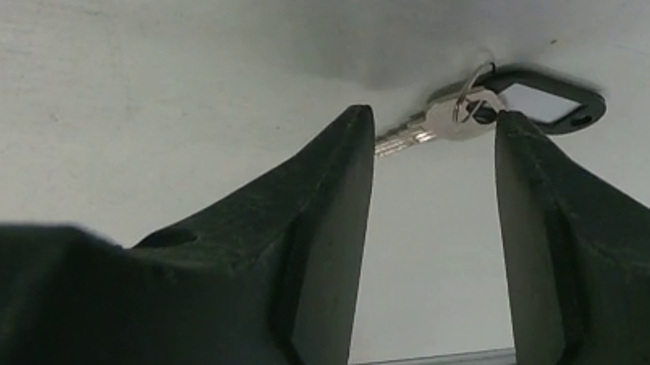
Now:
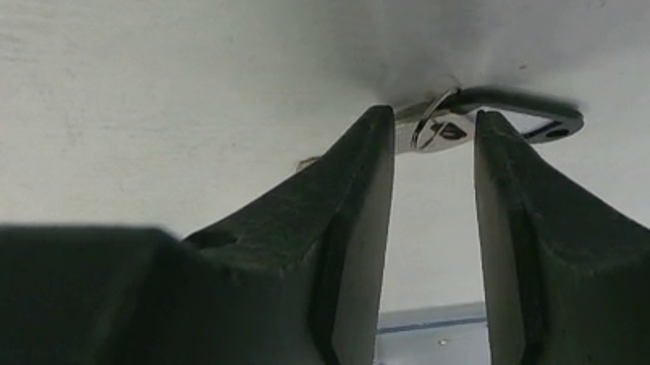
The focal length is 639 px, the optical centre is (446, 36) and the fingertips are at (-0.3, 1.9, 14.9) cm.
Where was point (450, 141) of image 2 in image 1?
[481, 126]
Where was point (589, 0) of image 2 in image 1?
out of view
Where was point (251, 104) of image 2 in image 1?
[302, 77]
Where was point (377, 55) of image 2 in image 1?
[428, 21]
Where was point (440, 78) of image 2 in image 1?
[478, 52]
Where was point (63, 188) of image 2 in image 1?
[108, 177]
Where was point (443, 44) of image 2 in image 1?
[486, 12]
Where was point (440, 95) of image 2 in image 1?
[476, 72]
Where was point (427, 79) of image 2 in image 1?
[467, 54]
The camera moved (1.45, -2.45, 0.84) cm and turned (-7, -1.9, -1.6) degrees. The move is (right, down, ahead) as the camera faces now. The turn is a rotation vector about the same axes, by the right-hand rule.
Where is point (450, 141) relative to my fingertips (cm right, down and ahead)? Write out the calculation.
Same point in image 1: (481, 126)
Lens distortion: small
Corrected for the turn = (481, 126) rotated by (7, 1.9, 1.6) degrees = (500, 49)
Parallax in y = 49 - 141 = -92 px
Pixels from centre = 49 - 36 = 13 px
Depth = (focal length × move down - pixels from centre × move ahead) / parallax = (639 × (-2.45) - 13 × 0.84) / (-92) = (-1565.55 - 10.92) / (-92) = -1576.47 / (-92) = 17.1 cm
Right of the camera = (x - centre x) × depth / focal length = (450 - 446) × 17.1 / 639 = 0.1 cm
Down from the camera = (y - centre y) × depth / focal length = (141 - 36) × 17.1 / 639 = 2.8 cm
Offset = (right, down, depth) - fingertips = (0.1, 2.8, 17.1) - (-0.3, 1.9, 14.9) = (0.4, 0.9, 2.2) cm
Would the fingertips close on that exact spot? no
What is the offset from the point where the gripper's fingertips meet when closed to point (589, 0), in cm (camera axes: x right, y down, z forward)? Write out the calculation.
Same point in image 1: out of view, so can't triangulate
Depth by eye ≈ 13.1 cm
Right of the camera = (x - centre x) × depth / focal length = (589 - 446) × 13.1 / 639 = 2.9 cm
Down from the camera = (y - centre y) × depth / focal length = (0 - 36) × 13.1 / 639 = -0.7 cm
Offset = (right, down, depth) - fingertips = (2.9, -0.7, 13.1) - (-0.3, 1.9, 14.9) = (3.2, -2.6, -1.8) cm
Would the fingertips close on that exact spot? no
